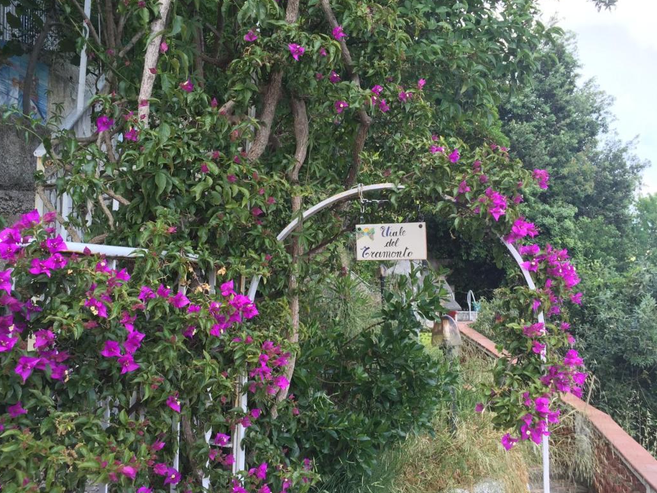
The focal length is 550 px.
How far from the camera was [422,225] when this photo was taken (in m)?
2.16

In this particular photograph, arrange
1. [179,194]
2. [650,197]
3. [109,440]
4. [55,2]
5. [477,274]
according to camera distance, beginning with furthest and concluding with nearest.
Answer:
[650,197] → [477,274] → [55,2] → [179,194] → [109,440]

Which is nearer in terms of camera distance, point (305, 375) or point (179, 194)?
point (179, 194)

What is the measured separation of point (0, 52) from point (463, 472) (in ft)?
14.6

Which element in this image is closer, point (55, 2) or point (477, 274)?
point (55, 2)

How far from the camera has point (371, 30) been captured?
7.45 feet

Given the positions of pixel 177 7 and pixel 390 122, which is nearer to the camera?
pixel 177 7

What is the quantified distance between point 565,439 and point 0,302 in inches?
149

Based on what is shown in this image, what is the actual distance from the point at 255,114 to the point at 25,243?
1.39 meters

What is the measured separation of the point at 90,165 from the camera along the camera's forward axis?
165 cm

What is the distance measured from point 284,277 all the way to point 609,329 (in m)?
4.97

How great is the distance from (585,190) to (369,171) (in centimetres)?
1202

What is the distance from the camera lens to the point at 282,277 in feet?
6.96

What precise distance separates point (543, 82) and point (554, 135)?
4.88ft

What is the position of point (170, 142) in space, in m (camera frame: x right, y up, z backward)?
(-0.49, 0.32, -1.68)

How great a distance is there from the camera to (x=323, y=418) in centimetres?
230

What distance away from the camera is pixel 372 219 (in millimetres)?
2657

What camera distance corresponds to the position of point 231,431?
6.15ft

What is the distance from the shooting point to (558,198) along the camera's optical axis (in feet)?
42.7

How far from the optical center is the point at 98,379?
1.34m

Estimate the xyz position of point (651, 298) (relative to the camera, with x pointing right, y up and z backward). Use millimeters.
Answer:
(3553, -577, -6139)

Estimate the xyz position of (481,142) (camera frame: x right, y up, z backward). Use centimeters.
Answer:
(279, 190, -1013)

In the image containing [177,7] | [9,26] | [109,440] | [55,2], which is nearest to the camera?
[109,440]
